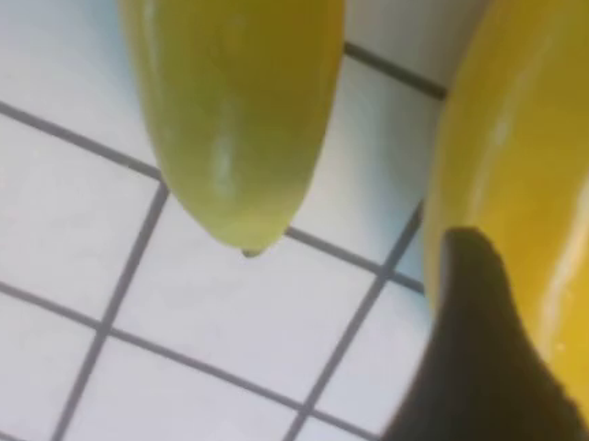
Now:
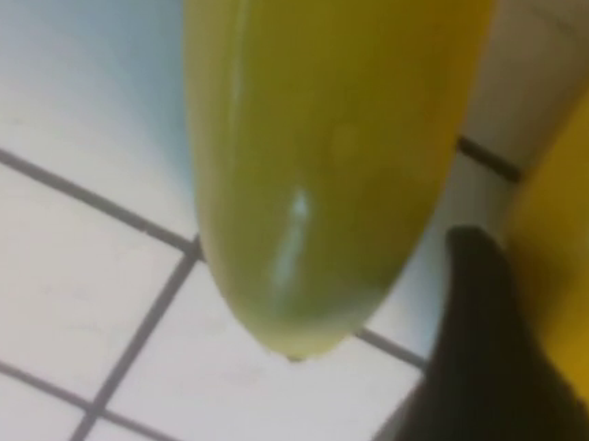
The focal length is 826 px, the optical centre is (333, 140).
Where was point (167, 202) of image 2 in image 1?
[139, 137]
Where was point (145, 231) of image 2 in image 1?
[124, 164]
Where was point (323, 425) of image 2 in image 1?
[301, 331]
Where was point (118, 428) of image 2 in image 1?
[125, 344]
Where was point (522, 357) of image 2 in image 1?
on the gripper
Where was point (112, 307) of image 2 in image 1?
[106, 235]
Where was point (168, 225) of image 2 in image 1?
[143, 158]
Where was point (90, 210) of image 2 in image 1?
[77, 149]
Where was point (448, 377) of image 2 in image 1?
on the gripper
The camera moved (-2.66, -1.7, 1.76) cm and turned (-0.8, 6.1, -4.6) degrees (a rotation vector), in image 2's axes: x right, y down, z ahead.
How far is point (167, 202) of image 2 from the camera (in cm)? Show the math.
Match in image 1: (139, 137)
Lens distortion: small
Corrected for the turn = (139, 137) rotated by (0.8, -6.1, 4.6) degrees = (45, 106)
Parallax in x = 45 - 167 = -122 px
Pixels from centre = 45 - 333 = -288 px
Depth = (focal length * move right - pixels from centre * move ahead) / parallax = (826 * (-2.66) - (-288) * 1.76) / (-122) = (-2197.16 - (-506.88)) / (-122) = -1690.28 / (-122) = 13.9 cm
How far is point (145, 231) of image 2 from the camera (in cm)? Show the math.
Match in image 1: (124, 164)
Lens distortion: small
Corrected for the turn = (124, 164) rotated by (0.8, -6.1, 4.6) degrees = (27, 132)
Parallax in x = 27 - 145 = -118 px
Pixels from centre = 27 - 333 = -306 px
Depth = (focal length * move right - pixels from centre * move ahead) / parallax = (826 * (-2.66) - (-306) * 1.76) / (-118) = (-2197.16 - (-538.56)) / (-118) = -1658.6 / (-118) = 14.1 cm
